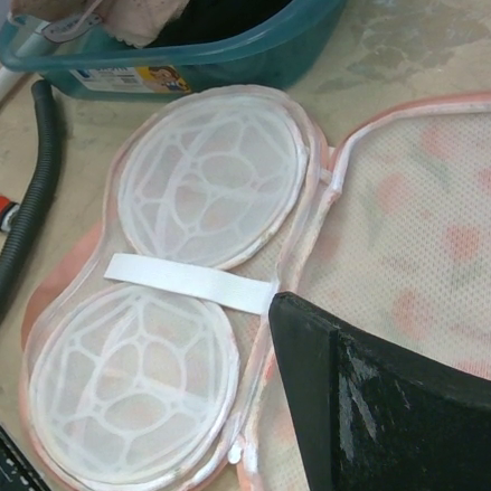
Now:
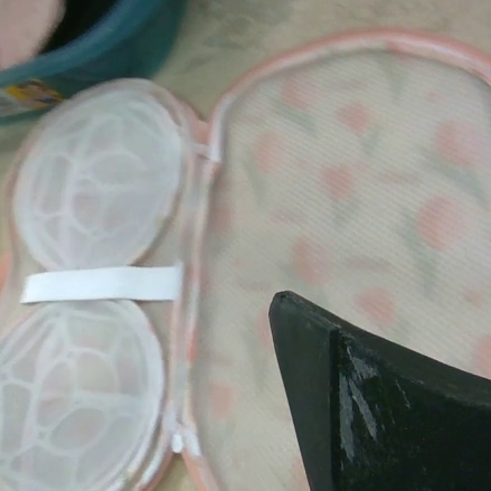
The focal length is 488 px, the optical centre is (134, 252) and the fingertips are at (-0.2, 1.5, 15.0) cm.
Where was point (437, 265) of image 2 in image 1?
out of view
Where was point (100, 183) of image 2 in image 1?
[207, 182]
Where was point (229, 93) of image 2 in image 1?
[367, 126]
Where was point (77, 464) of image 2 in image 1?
[129, 446]
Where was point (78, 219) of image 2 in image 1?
[178, 211]
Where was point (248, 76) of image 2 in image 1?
[391, 113]
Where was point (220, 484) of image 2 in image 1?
out of view
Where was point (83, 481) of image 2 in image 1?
[132, 463]
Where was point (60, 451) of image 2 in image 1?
[113, 428]
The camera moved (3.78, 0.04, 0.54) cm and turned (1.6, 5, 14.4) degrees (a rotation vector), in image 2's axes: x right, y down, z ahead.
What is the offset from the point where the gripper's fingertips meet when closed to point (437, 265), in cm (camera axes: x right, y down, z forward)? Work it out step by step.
Match in image 1: out of view, so can't triangulate
Depth ≈ 24.8 cm
Right of the camera ≈ 15.6 cm
Down from the camera ≈ 0.7 cm
From the fingertips = (right, down, depth) − fingertips = (15.6, 0.7, 24.8) − (-0.2, 1.5, 15.0) = (15.8, -0.8, 9.8) cm
Between the fingers? no
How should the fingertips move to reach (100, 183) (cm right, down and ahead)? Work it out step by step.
Match in image 1: (207, 182)
Lens distortion: small
Without the rotation = (207, 182) rotated by (-1.6, -5, -14.4) degrees = (146, 186)
Disparity in x = 146 − 100 = 46 px
Pixels from centre = 146 − 134 = 12 px
Depth = (focal length × move right − pixels from centre × move ahead) / disparity = (488 × 3.78 − 12 × 0.54) / 46 = (1844.64 − 6.48) / 46 = 1838.16 / 46 = 40.0 cm
Right of the camera = (x − centre x) × depth / focal length = (100 − 134) × 40.0 / 488 = -2.8 cm
Down from the camera = (y − centre y) × depth / focal length = (183 − 252) × 40.0 / 488 = -5.7 cm
From the fingertips = (right, down, depth) − fingertips = (-2.8, -5.7, 40.0) − (-0.2, 1.5, 15.0) = (-2.6, -7.2, 25.0) cm
Between the fingers? no
